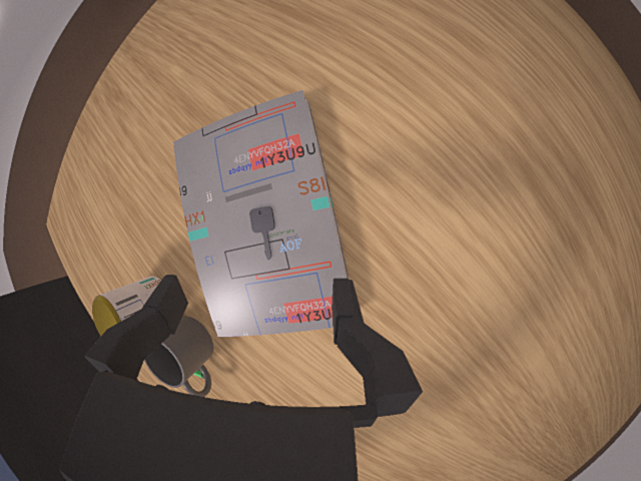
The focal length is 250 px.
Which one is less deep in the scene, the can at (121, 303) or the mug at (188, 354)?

the can

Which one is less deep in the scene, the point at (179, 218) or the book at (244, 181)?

the book at (244, 181)

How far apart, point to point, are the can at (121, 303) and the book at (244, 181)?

209 mm

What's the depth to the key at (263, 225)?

245 mm

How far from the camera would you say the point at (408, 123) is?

241 mm

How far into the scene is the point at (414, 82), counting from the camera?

232 mm

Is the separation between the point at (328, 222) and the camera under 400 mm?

yep

